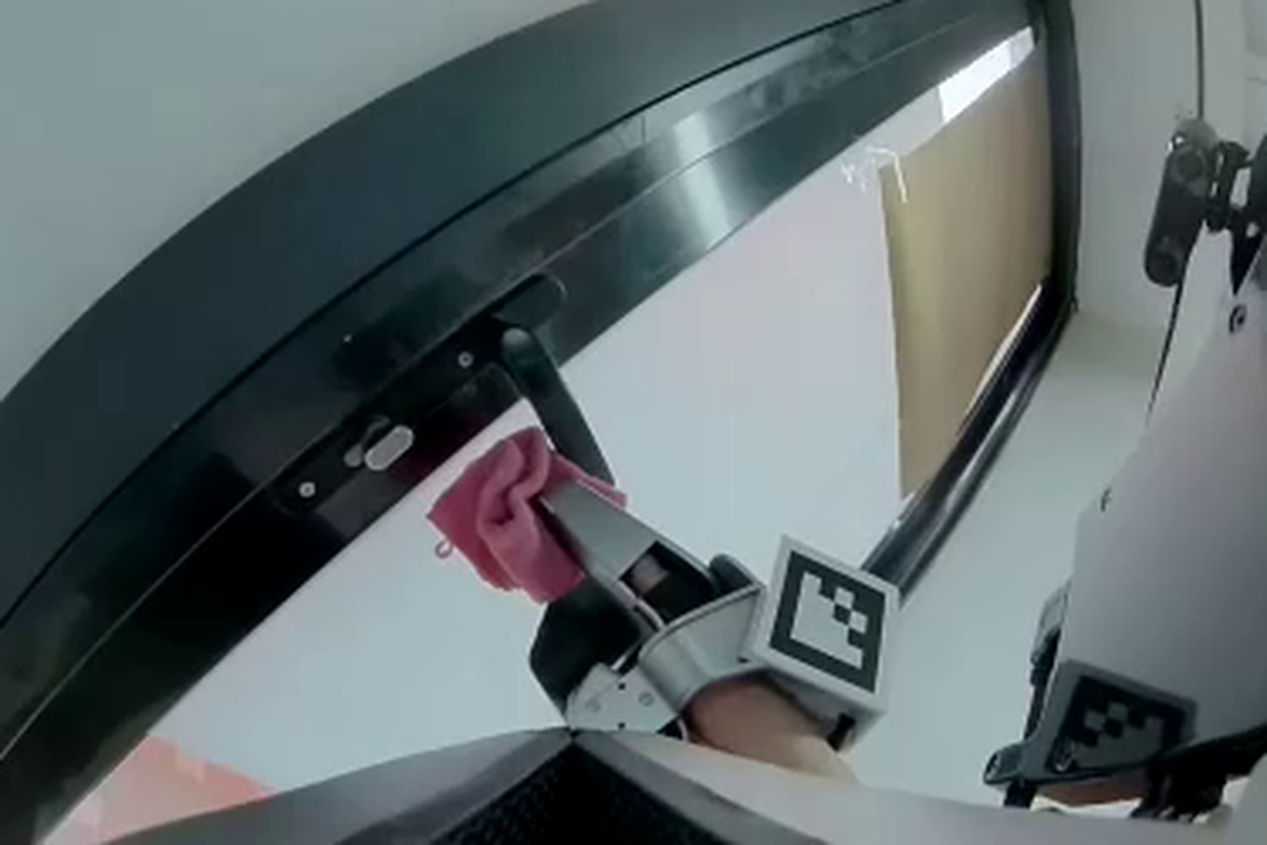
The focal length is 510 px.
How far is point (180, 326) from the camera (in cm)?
17.9
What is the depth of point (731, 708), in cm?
20.0
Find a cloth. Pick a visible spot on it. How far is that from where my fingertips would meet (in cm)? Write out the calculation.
Where the fingertips would meet: at (620, 686), depth ≈ 11.0 cm
Cloth: at (501, 512), depth ≈ 28.4 cm
Ahead = object depth - fingertip depth = 28.4 - 11.0 = 17.4 cm
Right of the fingertips ≈ -5.5 cm
Down from the fingertips ≈ -1.9 cm
Straight-line distance = √(ahead² + right² + down²) = √(17.4² + (-5.5)² + (-1.9)²) = 18.3 cm
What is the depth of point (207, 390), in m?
0.194
